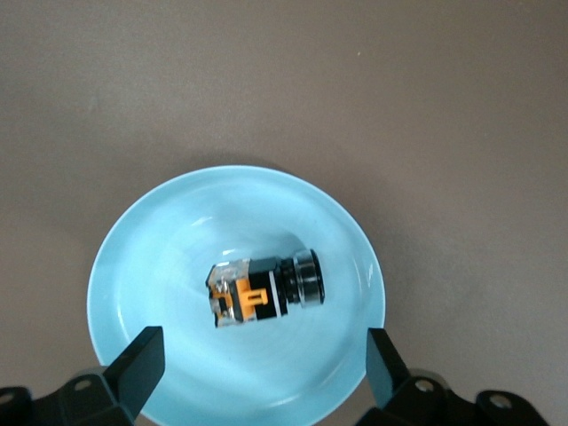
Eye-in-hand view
In the wrist view, the vertical jog that puts the tool tip in line with the switch at column 264, row 292 is 1.6 cm up.
Relative to the jaws, the side-to-side position of the switch at column 264, row 292 is 0.2 cm left.
The gripper is lined up with the plate at column 169, row 248 once it moves 6.6 cm left and 3.7 cm up.
The fingertips would come level with the plate at column 169, row 248 after a forward move of 6.1 cm.
To be level with the switch at column 264, row 292, the gripper must still advance 3.5 cm.
